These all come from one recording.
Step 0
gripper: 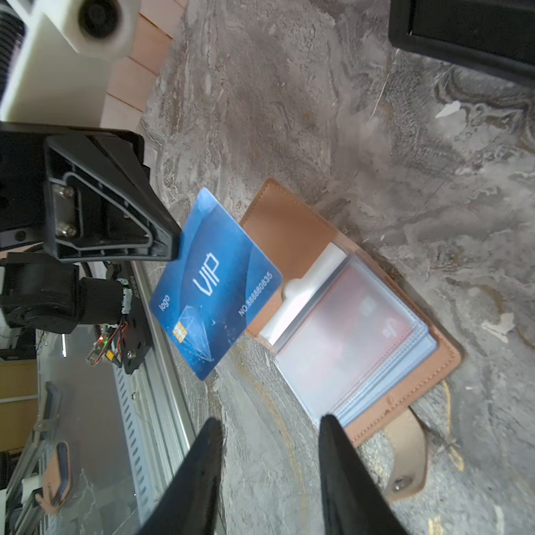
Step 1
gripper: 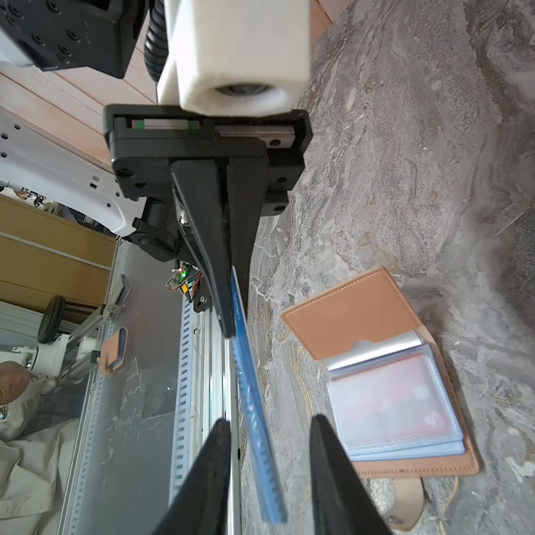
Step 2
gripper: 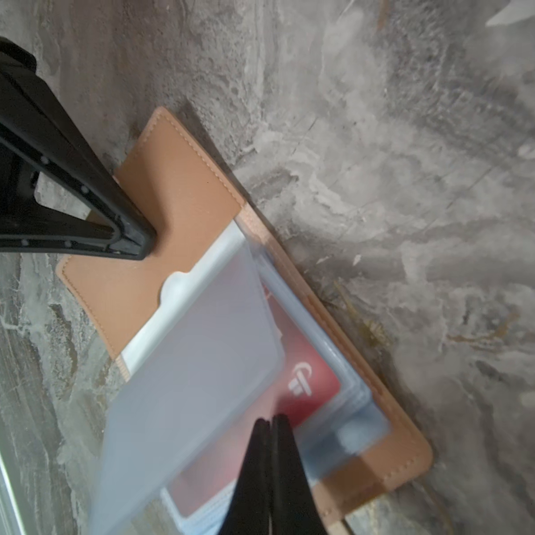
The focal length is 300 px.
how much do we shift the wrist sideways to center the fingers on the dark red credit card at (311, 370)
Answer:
1.4 centimetres to the right
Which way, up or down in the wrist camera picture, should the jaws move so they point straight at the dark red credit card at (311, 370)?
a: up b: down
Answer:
a: up
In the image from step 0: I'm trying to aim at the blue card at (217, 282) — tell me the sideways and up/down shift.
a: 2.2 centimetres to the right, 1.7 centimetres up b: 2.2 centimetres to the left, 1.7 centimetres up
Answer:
b: 2.2 centimetres to the left, 1.7 centimetres up
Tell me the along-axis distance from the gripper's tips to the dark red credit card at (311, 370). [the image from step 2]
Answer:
0.7 centimetres
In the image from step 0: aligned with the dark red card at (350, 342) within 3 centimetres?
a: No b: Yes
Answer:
a: No
